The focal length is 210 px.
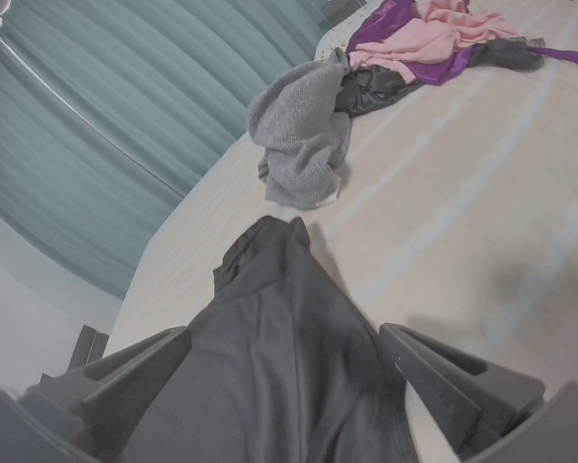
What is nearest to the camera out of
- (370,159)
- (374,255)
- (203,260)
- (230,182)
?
(374,255)

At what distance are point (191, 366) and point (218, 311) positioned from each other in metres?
0.08

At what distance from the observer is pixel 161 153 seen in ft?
4.07

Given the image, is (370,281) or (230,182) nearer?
(370,281)

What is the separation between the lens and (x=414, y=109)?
0.21m

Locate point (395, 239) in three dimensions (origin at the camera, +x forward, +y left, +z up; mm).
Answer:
(150, -82, -7)

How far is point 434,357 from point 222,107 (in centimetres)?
147.7

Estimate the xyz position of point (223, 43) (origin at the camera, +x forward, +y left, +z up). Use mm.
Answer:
(942, 384, 1130)

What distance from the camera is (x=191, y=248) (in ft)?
1.52

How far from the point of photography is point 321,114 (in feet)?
0.82

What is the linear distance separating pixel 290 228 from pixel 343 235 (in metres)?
0.05

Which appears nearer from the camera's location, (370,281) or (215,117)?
(370,281)

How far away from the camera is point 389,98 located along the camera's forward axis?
25.5cm

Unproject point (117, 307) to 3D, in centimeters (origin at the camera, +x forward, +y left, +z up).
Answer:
(188.5, 197.7, -90.1)

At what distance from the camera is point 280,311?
17.4 centimetres

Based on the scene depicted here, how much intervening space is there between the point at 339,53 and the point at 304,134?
0.23 metres

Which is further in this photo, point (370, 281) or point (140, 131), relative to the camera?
point (140, 131)

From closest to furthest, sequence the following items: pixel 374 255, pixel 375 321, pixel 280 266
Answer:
pixel 375 321 → pixel 374 255 → pixel 280 266

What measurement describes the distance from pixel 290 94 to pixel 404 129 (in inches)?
5.88

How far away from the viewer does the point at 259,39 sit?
3.193ft

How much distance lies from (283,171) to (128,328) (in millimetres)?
693

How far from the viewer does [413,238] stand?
141mm

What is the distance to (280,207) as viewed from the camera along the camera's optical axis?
0.29 meters
